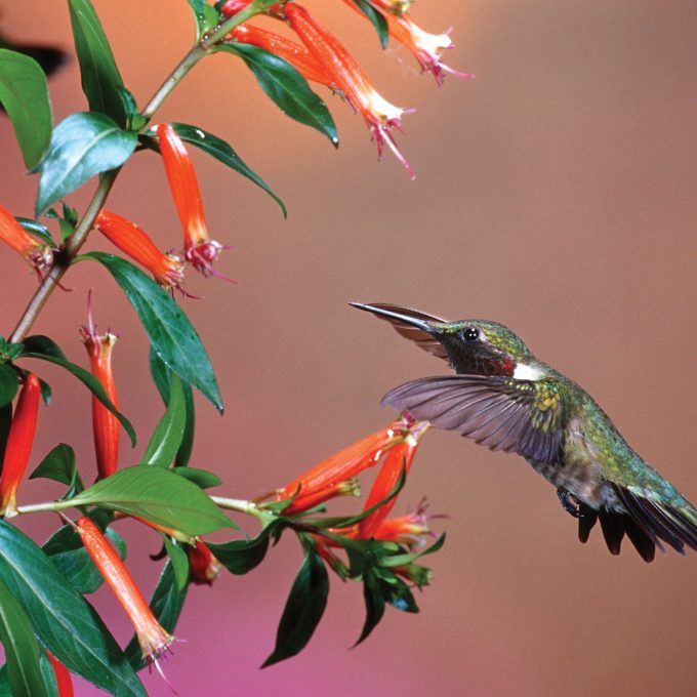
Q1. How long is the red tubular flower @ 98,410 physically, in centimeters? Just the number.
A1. 3.2

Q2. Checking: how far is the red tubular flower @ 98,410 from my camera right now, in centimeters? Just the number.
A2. 29.3

